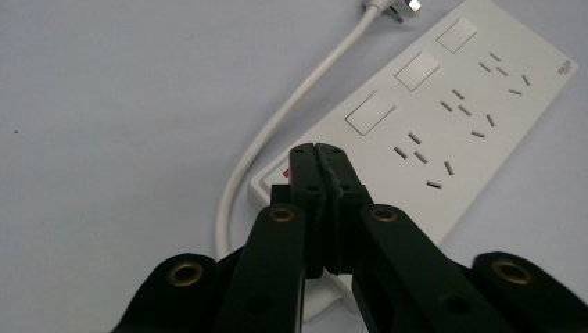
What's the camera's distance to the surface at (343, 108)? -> ~16.2 cm
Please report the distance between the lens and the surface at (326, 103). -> ~19.3 cm
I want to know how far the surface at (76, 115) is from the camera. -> ~17.1 cm
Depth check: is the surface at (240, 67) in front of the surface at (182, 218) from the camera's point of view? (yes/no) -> no
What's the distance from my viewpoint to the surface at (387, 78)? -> ~17.2 cm
